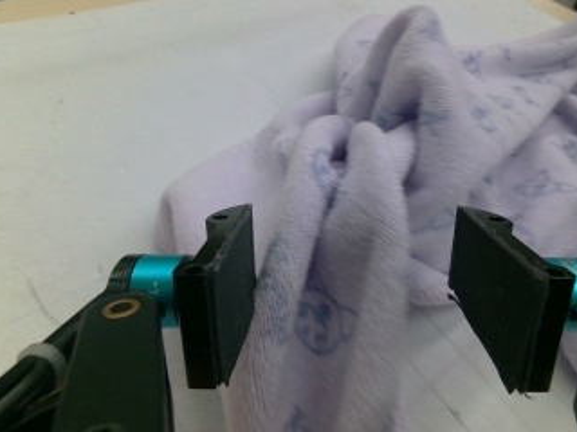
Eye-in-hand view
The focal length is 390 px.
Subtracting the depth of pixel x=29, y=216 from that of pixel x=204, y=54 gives 9 cm.
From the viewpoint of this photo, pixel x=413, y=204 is 15 cm away.
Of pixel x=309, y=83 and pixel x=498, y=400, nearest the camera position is pixel x=498, y=400.
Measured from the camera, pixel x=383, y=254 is 12 cm away.
